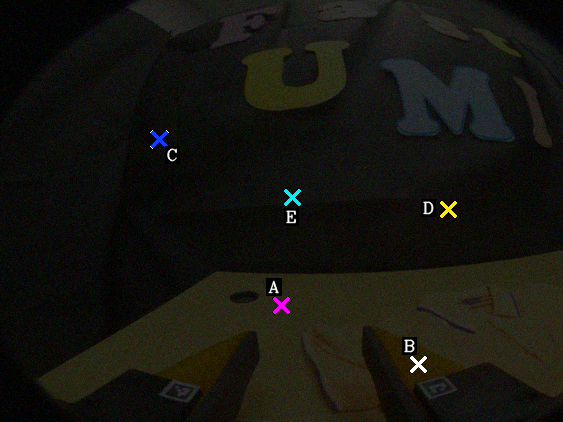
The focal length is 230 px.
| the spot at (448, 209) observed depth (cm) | 48.1 |
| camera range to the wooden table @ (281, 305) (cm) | 38.7 |
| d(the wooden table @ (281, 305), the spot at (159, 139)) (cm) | 72.3 |
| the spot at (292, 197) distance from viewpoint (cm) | 59.1 |
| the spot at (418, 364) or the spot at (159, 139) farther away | spot at (159, 139) |
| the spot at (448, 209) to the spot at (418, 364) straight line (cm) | 56.2 |
